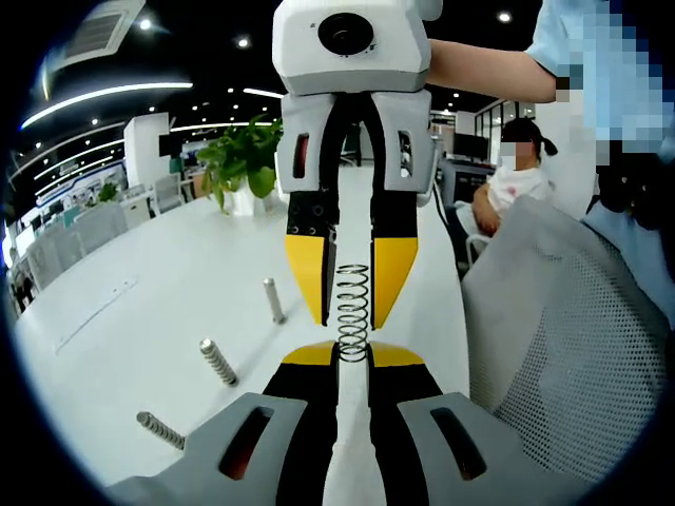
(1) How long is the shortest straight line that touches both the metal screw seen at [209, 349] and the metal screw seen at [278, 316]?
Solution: 8.5 cm
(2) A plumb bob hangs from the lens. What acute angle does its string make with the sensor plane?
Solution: 28 degrees
